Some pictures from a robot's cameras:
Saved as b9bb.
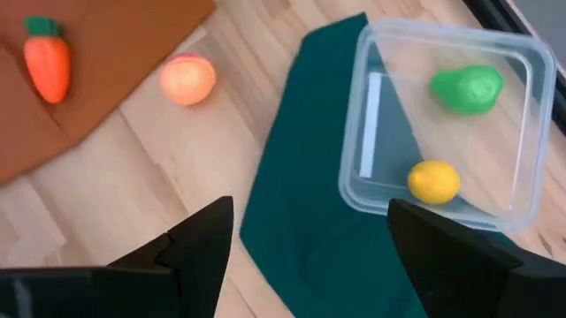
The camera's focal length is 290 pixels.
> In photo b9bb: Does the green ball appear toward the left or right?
Right.
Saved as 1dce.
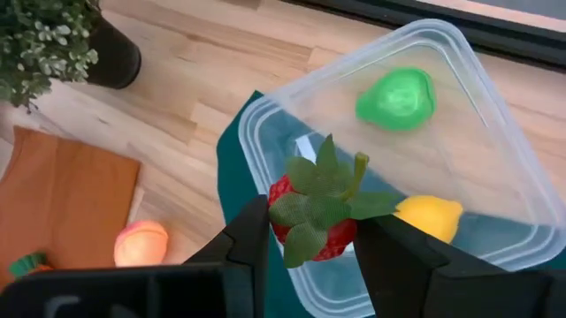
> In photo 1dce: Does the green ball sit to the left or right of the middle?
Right.
